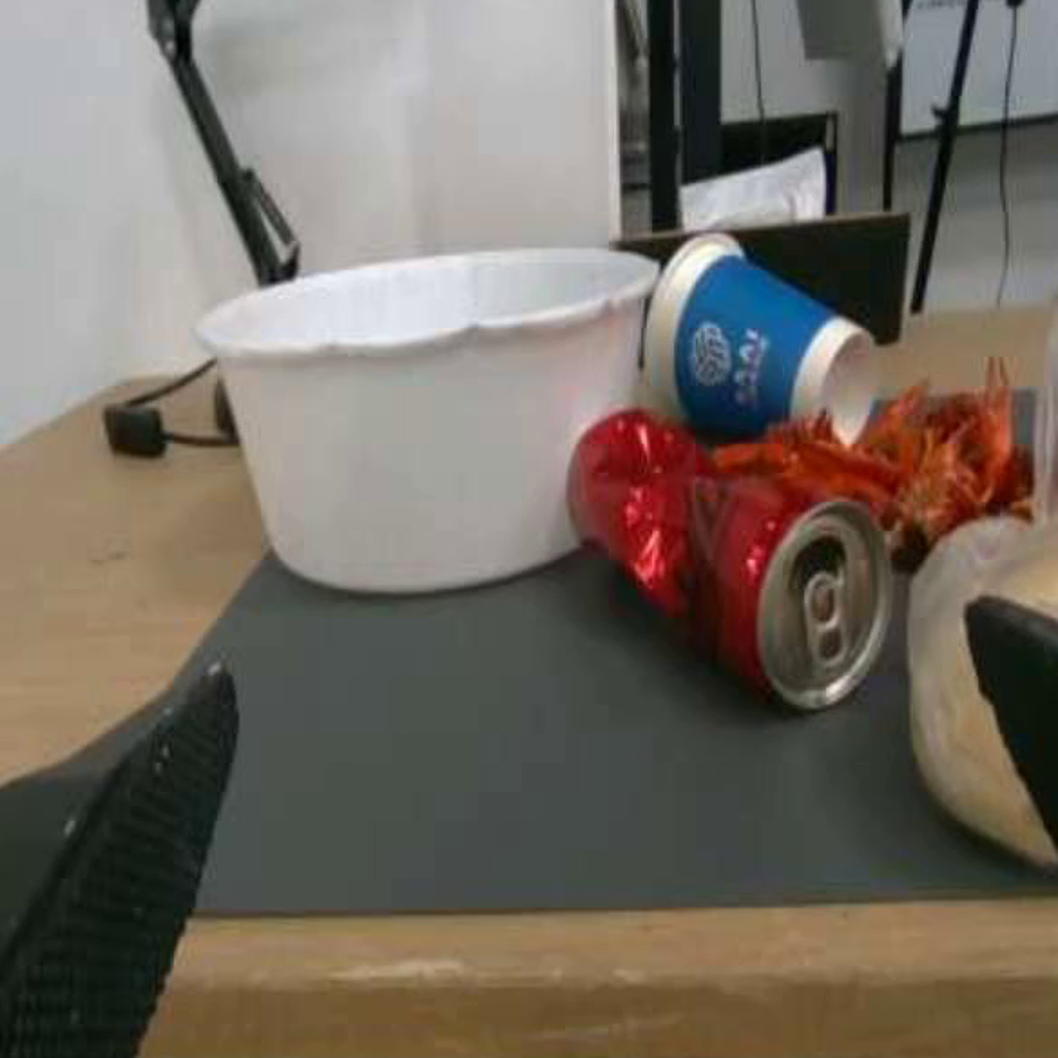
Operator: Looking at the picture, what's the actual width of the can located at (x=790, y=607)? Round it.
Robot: ~6 centimetres.
